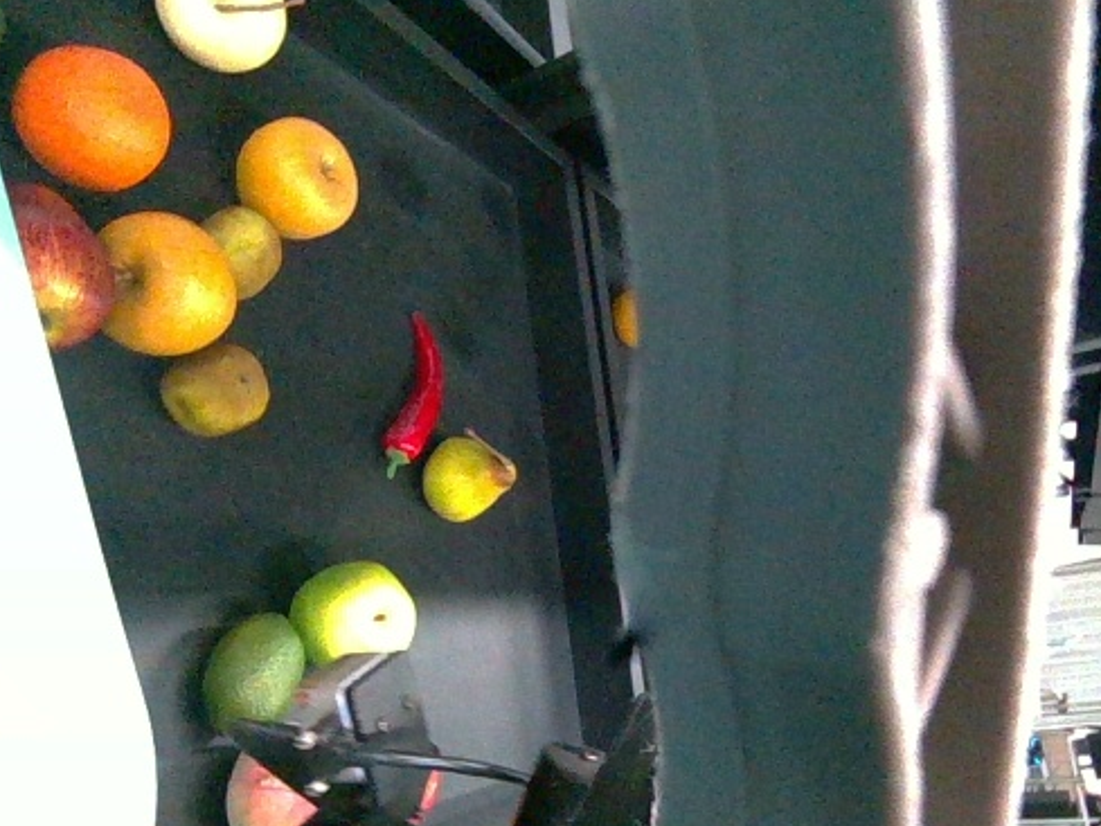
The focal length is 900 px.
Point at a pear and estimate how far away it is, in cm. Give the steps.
Location: (464, 476)
Edges: (432, 508), (492, 448)
Size in the image = sqrt((492 - 432)^2 + (508 - 448)^2) = 85 px
Actual size: about 7.2 cm
Depth = focal length * actual size / size in the image = 900 * 7.2 / 85 = 76.2 cm
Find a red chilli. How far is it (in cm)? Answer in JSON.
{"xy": [415, 424], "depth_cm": 72.5}
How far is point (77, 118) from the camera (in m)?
0.471
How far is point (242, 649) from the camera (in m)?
0.534
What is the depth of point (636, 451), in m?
0.060
